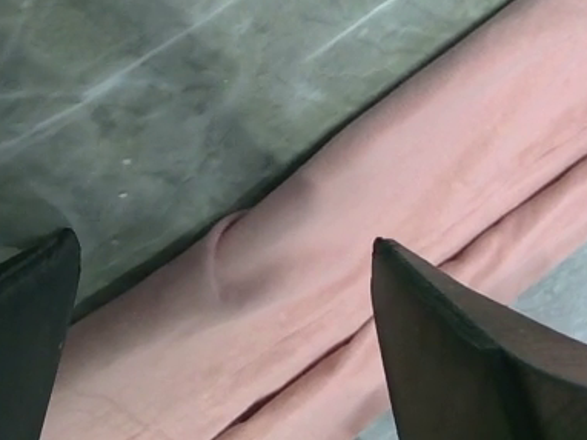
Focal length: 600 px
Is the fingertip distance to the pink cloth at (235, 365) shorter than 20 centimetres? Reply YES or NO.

YES.

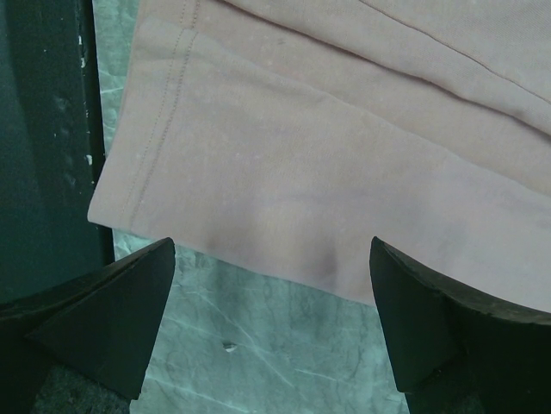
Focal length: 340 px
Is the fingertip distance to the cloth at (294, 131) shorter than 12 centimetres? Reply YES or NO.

YES.

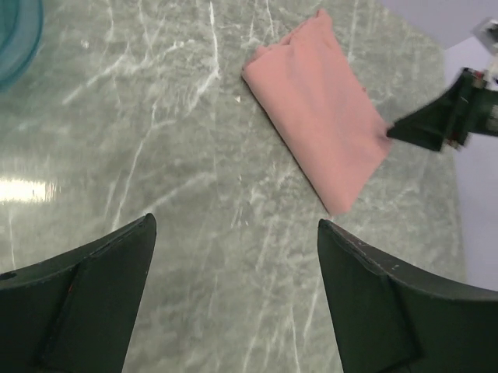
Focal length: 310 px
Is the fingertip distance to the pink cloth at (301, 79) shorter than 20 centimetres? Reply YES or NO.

NO.

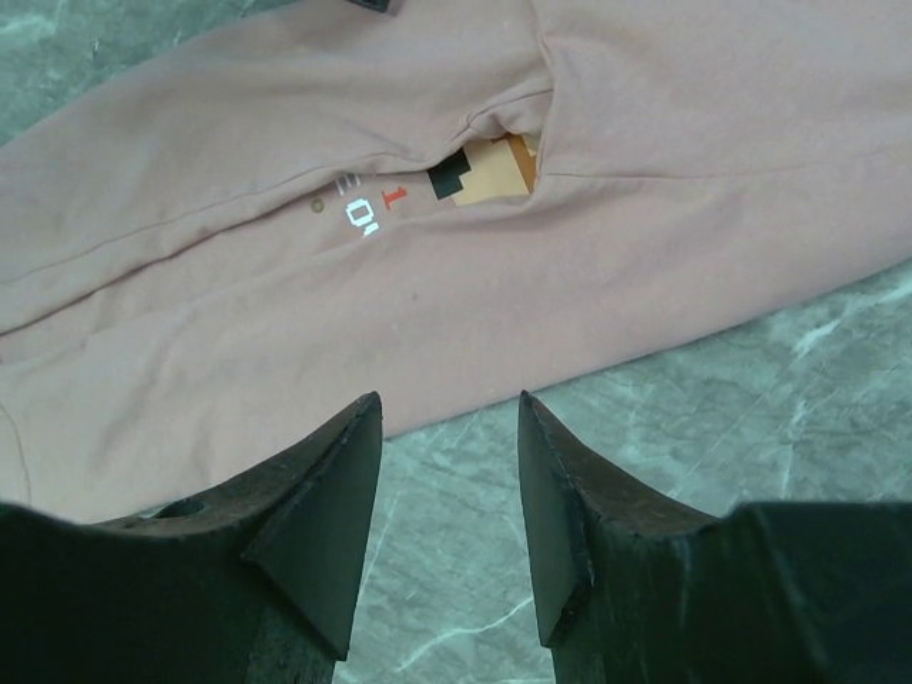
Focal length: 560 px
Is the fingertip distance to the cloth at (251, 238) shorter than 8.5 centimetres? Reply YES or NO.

NO.

